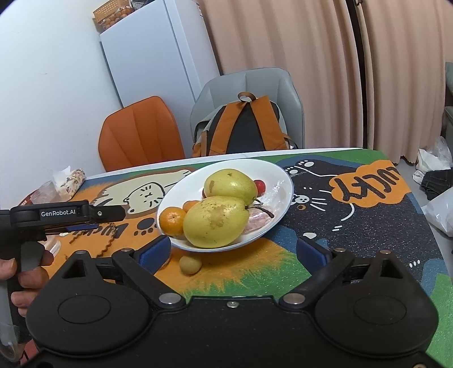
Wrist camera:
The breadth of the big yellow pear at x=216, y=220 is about 7.4 cm.
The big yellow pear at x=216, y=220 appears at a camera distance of 22.2 cm.
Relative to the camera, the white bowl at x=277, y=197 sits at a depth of 29.8 cm.
